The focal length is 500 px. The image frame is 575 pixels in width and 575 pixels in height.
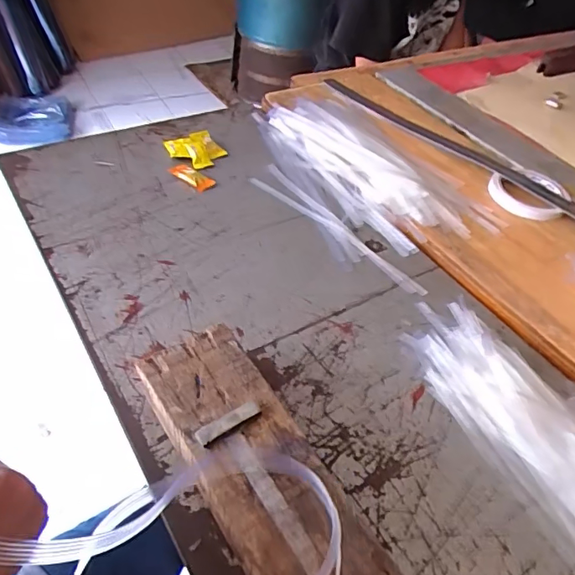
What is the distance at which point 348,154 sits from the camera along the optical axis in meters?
0.622

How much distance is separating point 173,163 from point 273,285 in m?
0.223

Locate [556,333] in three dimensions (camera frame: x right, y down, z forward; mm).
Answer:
(257, 44, 474)

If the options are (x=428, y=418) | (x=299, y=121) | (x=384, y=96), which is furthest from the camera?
(x=384, y=96)

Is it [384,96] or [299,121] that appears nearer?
[299,121]

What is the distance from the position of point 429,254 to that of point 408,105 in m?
0.345

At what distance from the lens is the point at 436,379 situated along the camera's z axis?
42.2 cm

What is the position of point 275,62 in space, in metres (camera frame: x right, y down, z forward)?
(-0.054, -1.005, 2.210)

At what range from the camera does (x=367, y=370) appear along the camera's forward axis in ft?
1.392

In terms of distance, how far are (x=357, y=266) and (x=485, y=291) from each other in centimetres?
13.2

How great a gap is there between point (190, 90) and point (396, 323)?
2385mm

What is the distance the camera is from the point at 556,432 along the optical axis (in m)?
0.376

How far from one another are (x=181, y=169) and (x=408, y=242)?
0.905 feet

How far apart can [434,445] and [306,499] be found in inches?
5.27

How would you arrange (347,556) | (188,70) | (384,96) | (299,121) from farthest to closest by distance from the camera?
(188,70) > (384,96) > (299,121) > (347,556)

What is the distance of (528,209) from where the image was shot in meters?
0.600

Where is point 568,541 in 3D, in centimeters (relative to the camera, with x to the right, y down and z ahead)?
(19.4, 17.5, 34.1)

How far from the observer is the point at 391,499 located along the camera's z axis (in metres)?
0.350

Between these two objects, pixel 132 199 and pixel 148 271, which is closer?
pixel 148 271

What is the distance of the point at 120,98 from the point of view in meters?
2.223

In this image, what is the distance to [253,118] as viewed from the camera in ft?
2.272

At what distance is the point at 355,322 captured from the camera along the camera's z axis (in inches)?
18.01

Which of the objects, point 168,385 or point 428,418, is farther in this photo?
point 428,418
